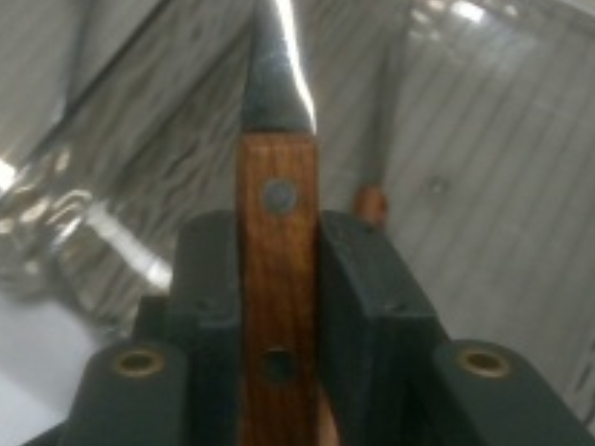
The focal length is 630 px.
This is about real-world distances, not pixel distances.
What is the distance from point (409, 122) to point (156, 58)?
0.119 meters

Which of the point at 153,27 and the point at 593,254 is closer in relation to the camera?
the point at 153,27

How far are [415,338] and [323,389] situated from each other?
0.019m

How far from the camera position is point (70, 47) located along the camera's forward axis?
263mm

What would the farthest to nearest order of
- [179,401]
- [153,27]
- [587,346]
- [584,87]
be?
[584,87], [587,346], [153,27], [179,401]

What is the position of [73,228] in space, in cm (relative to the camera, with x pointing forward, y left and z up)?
(20.5, 7.6, -0.2)

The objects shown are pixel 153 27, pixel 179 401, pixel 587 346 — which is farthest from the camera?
pixel 587 346

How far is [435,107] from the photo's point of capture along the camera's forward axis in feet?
0.909

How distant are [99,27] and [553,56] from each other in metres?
0.205

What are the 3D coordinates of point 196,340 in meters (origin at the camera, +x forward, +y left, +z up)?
(0.067, 0.011, -0.013)

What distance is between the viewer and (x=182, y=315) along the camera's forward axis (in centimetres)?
6.8

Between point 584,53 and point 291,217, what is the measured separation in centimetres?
26.4

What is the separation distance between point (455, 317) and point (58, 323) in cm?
14.5

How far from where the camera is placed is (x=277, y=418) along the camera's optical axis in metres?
0.084

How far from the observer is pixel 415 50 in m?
0.289

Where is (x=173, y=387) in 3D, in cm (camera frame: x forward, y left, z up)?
(6.0, 1.2, -1.6)

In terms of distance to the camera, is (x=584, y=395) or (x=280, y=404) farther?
(x=584, y=395)

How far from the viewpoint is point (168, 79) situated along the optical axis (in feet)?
0.715

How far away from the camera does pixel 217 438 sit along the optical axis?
0.070 metres

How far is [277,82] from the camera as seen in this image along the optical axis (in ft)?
0.298

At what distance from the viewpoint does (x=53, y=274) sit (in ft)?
0.687
